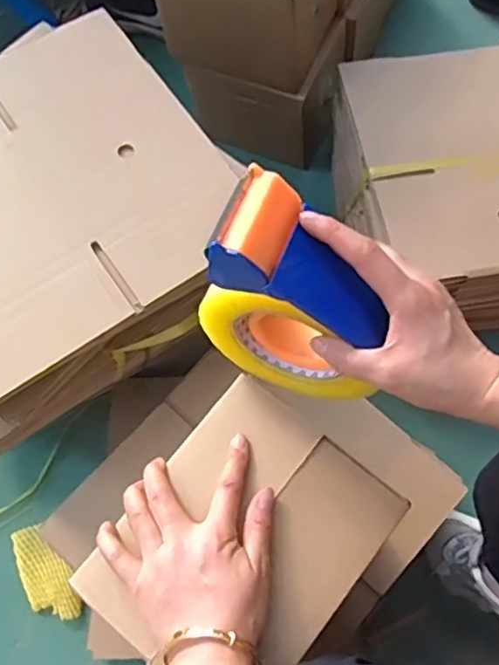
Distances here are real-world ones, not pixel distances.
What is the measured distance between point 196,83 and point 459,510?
690 mm

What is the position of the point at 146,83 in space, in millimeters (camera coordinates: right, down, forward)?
(-103, -250, 655)

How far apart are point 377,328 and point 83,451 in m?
0.59

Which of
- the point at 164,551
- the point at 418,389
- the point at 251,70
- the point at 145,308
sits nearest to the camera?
the point at 418,389

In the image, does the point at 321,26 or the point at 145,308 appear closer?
the point at 145,308

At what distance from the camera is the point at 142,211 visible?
60.6cm

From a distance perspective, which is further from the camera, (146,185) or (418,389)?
(146,185)

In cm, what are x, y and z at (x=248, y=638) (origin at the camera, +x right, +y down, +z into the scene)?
(-0.1, 18.5, 37.5)

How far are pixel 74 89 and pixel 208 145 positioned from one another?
14.8 centimetres

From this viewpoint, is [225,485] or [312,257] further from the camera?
[225,485]

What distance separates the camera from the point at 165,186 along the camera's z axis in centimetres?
61.3

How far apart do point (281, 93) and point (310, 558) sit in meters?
0.67

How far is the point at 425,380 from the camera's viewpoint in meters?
0.36

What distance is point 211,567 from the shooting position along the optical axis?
39.0cm

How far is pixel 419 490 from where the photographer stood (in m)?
0.67

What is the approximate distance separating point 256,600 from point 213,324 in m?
0.18

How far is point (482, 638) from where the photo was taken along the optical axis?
2.416ft

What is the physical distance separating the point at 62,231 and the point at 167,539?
0.32 m

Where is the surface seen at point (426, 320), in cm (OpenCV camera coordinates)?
(10.0, -0.6, 35.5)

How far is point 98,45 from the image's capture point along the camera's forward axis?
669mm

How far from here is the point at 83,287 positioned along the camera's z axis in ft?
1.91

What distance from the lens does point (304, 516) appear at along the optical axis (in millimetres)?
432

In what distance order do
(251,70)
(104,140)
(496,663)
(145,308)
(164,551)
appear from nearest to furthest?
1. (164,551)
2. (145,308)
3. (104,140)
4. (496,663)
5. (251,70)
